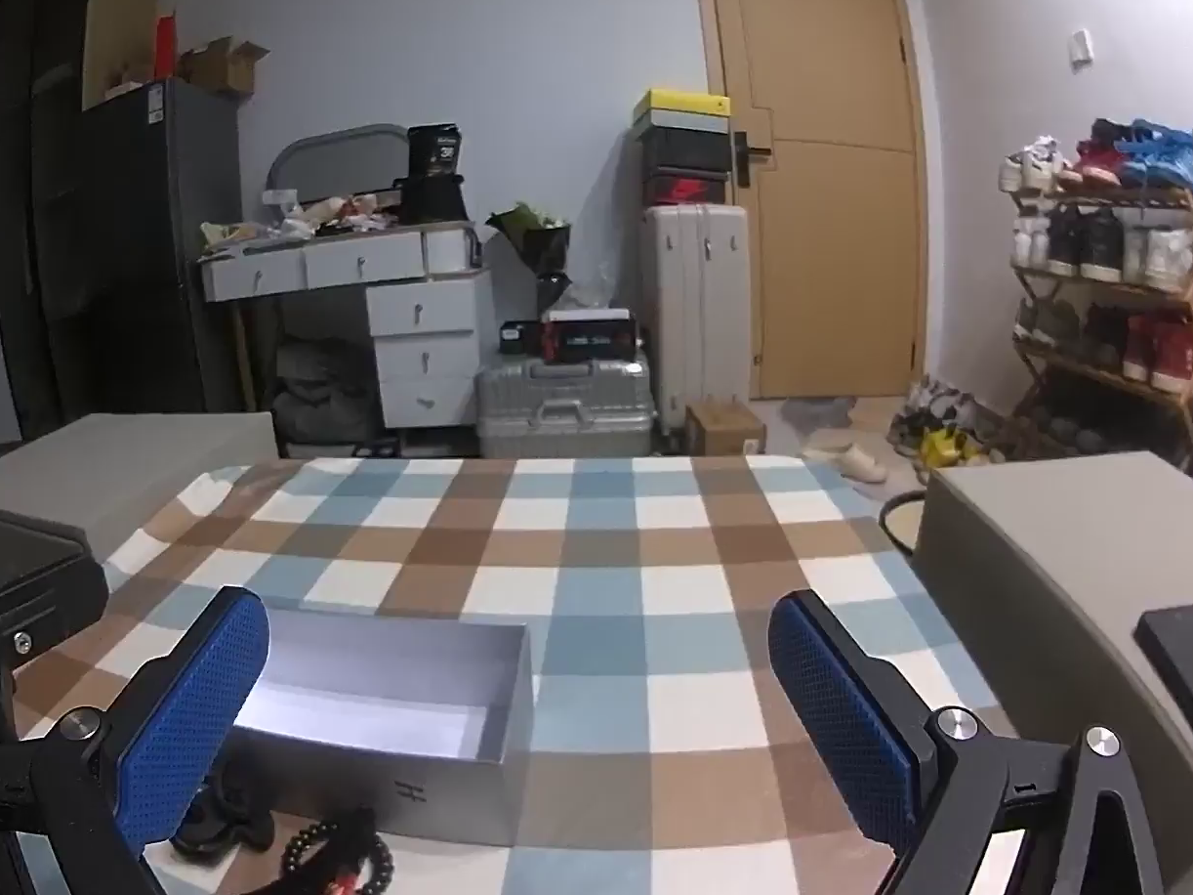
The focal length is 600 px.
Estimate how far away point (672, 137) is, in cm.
162.9
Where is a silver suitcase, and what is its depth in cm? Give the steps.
Location: (534, 406)
Opposite edges: (478, 408), (653, 406)
Span in pixels = sqrt((653 - 478)^2 + (408 - 406)^2) = 175 px
Physical span ≈ 46.6 cm
Distance from the camera = focal length * physical span / span in pixels = 600 * 46.6 / 175 = 159.8 cm
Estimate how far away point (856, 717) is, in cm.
7.2
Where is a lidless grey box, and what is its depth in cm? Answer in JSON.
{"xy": [398, 715], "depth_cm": 30.8}
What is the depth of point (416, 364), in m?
1.857
